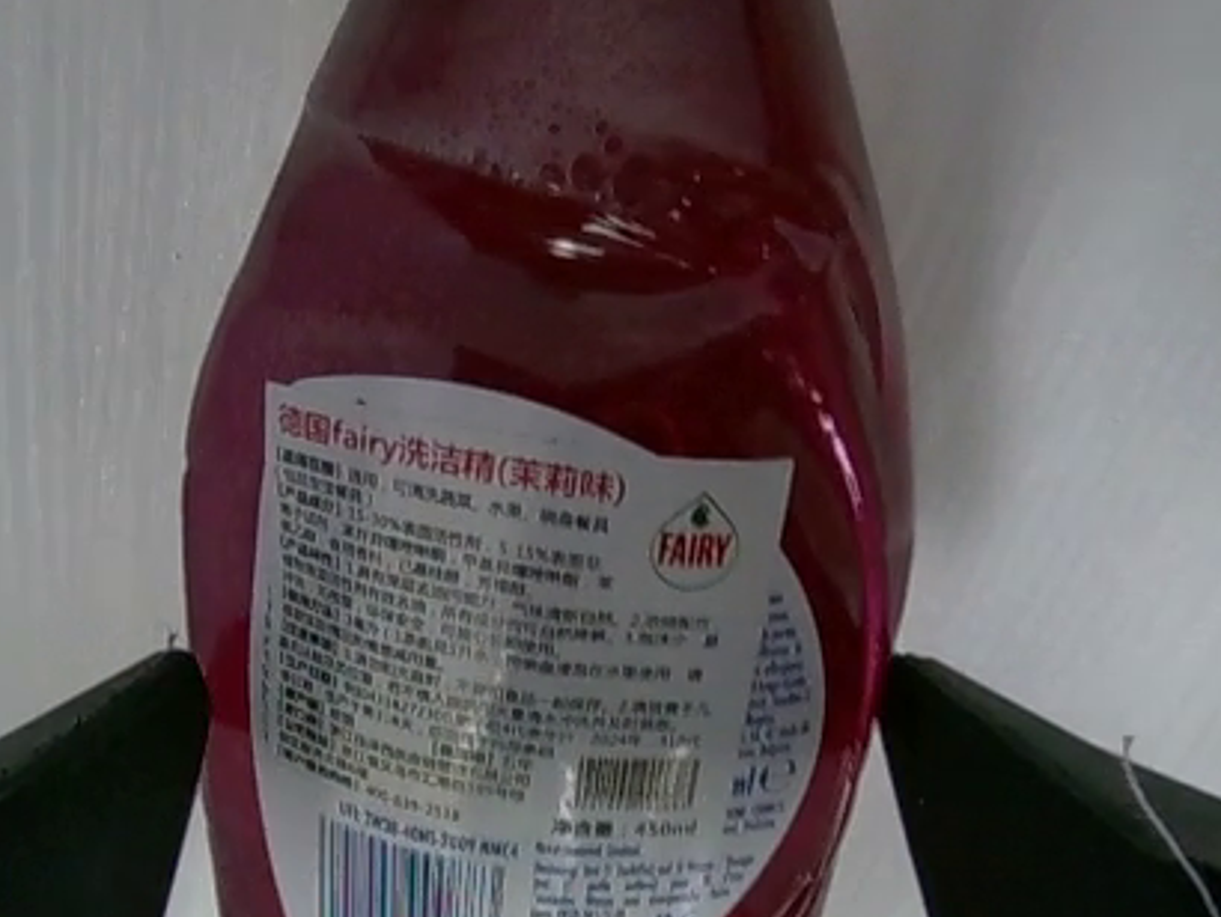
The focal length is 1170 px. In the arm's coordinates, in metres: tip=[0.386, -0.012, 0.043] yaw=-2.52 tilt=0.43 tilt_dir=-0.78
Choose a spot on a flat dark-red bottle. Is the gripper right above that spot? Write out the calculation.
Flat dark-red bottle: pixel (546, 614)
Spot straight below the gripper: (549, 682)
Gap right in the picture ≈ 0.001 m
Gap up in the picture ≈ 0.019 m
Picture right, in the arm's axes = (cos(yaw), sin(yaw)) = (cos(-2.52), sin(-2.52)) = (-0.813, -0.582)
Picture up, in the arm's axes = (-sin(yaw), cos(yaw)) = (0.582, -0.813)
Move = gap right · picture right + gap up · picture up = 0.001 · (-0.813, -0.582) + 0.019 · (0.582, -0.813) = (0.010, -0.016) m
New position = tip + move = (0.386, -0.012) + (0.010, -0.016) = (0.396, -0.028) m
Length of the move = √(0.010² + (-0.016)²) = 0.019 m
Lined up (within 0.02 m)? 0.019 < 0.02, so yes
